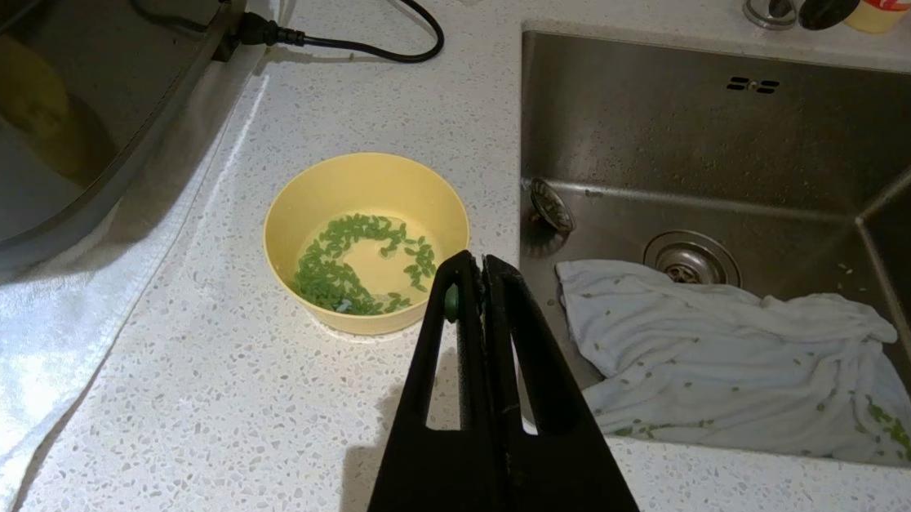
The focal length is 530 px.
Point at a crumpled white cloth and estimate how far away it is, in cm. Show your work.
Position in the image: (729, 360)
Opposite edges: (573, 344), (900, 379)
Size in the image = sqrt((900 - 573)^2 + (379 - 344)^2) = 329 px
Real size ≈ 33.0 cm
Depth = focal length * real size / size in the image = 530 * 33.0 / 329 = 53.2 cm
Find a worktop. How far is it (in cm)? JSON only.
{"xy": [247, 425], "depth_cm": 27.8}
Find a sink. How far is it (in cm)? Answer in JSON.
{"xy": [704, 164], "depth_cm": 57.1}
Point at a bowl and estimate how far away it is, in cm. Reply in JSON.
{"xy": [367, 242], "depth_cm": 32.8}
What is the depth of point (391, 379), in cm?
29.5
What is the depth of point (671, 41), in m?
0.47
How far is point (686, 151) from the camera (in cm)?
55.9
